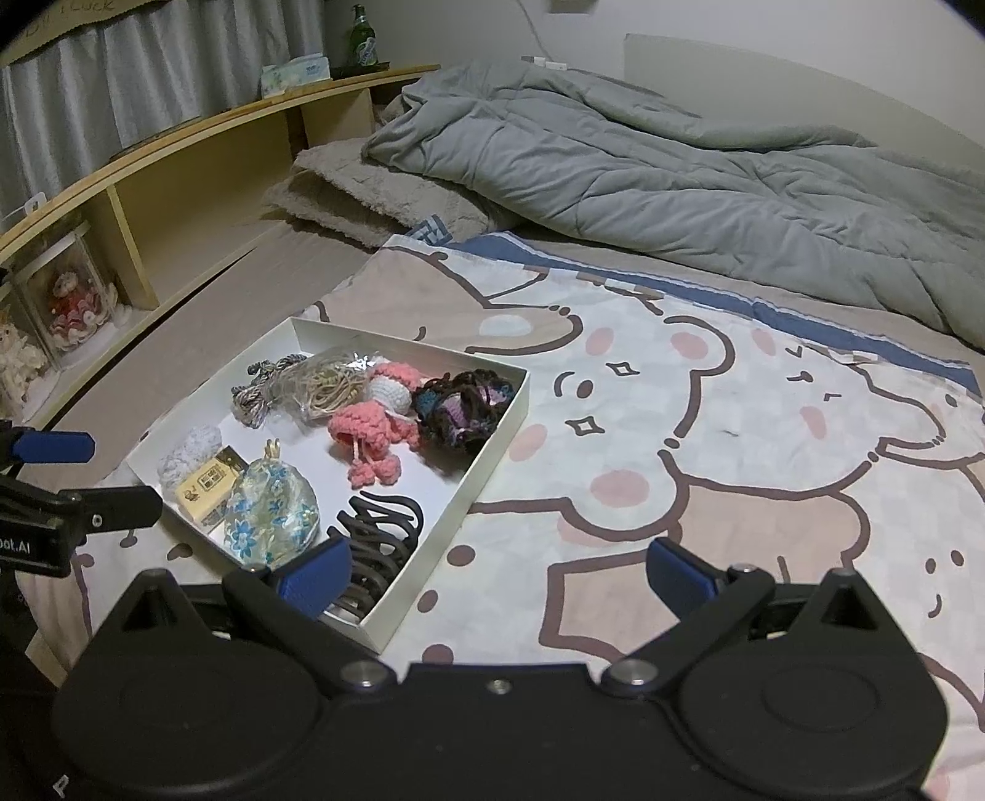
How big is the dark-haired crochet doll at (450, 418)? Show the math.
Real size ~ 7.5 cm
Opposite edges: (435, 445), (477, 370)
Apparent size = sqrt((477 - 435)**2 + (445 - 370)**2) = 86 px
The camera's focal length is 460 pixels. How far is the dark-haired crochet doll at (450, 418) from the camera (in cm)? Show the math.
Depth = focal length * real size / apparent size = 460 * 7.5 / 86 = 40.1 cm
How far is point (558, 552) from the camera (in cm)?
32.2
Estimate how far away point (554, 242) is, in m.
0.75
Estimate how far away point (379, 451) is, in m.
0.38
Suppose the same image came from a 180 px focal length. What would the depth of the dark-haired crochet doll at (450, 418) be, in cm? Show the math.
Depth = focal length * real size / apparent size = 180 * 7.5 / 86 = 15.7 cm
